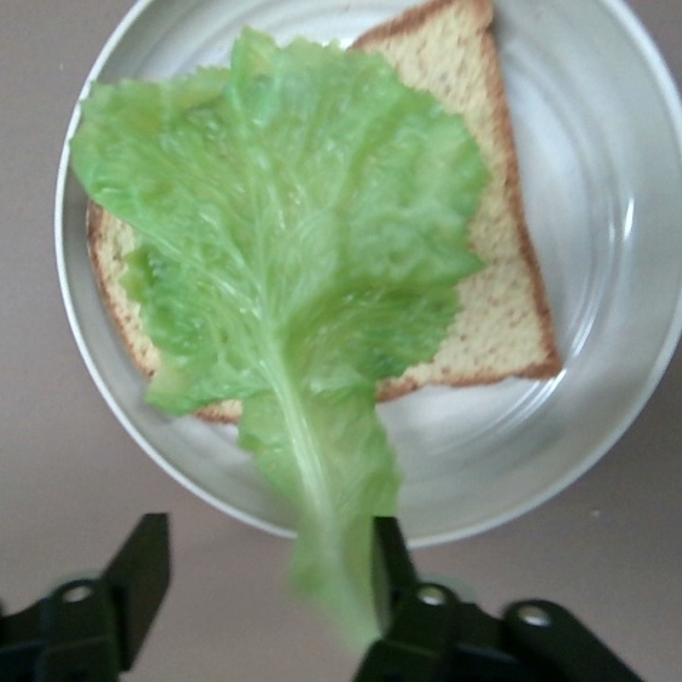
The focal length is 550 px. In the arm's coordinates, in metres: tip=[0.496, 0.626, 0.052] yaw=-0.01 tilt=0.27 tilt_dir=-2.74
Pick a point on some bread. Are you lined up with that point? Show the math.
Bread: pixel (478, 283)
Spot straight below the gripper: (287, 518)
Offset right in the picture ≈ 0.056 m
Offset up in the picture ≈ 0.074 m
Picture right, in the arm's axes = (cos(yaw), sin(yaw)) = (cos(-0.01), sin(-0.01)) = (1.000, -0.010)
Picture up, in the arm's axes = (-sin(yaw), cos(yaw)) = (0.010, 1.000)
Move = offset right × picture right + offset up × picture up = 0.056 × (1.000, -0.010) + 0.074 × (0.010, 1.000) = (0.057, 0.073) m
New position = tip + move = (0.496, 0.626) + (0.057, 0.073) = (0.553, 0.699) m
Length of the move = √(0.057² + 0.073²) = 0.093 m
Lined up (within 0.02 m)? 0.093 ≥ 0.02, so no
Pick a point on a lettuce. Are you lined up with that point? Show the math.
Lettuce: pixel (277, 255)
Spot straight below the gripper: (287, 518)
Offset right in the picture ≈ 0.001 m
Offset up in the picture ≈ 0.084 m
Picture right, in the arm's axes = (cos(yaw), sin(yaw)) = (cos(-0.01), sin(-0.01)) = (1.000, -0.010)
Picture up, in the arm's axes = (-sin(yaw), cos(yaw)) = (0.010, 1.000)
Move = offset right × picture right + offset up × picture up = 0.001 × (1.000, -0.010) + 0.084 × (0.010, 1.000) = (0.002, 0.084) m
New position = tip + move = (0.496, 0.626) + (0.002, 0.084) = (0.498, 0.710) m
Length of the move = √(0.002² + 0.084²) = 0.084 m
Lined up (within 0.02 m)? 0.084 ≥ 0.02, so no
